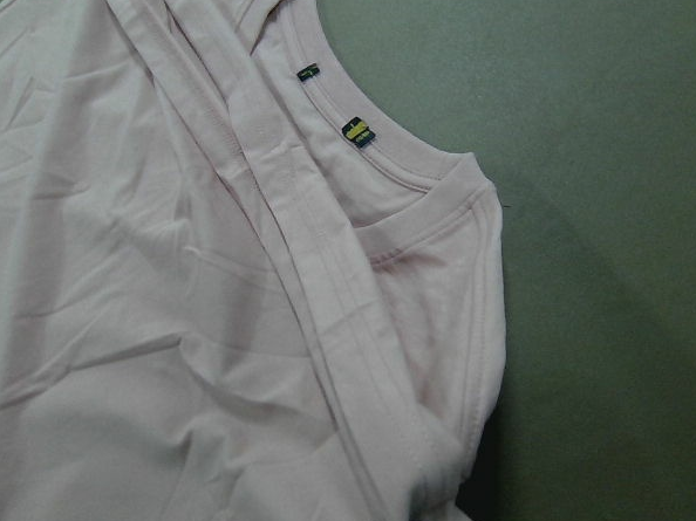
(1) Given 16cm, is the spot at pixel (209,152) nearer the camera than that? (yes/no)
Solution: no
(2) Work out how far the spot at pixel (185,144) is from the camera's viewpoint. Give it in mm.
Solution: 298mm, roughly.
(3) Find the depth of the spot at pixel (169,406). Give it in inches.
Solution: It's roughly 10.1in from the lens.
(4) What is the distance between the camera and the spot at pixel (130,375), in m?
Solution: Approximately 0.267m.
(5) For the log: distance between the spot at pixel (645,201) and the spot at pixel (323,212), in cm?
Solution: About 14.7cm apart.
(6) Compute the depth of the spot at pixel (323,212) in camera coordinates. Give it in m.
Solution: About 0.258m from the camera.
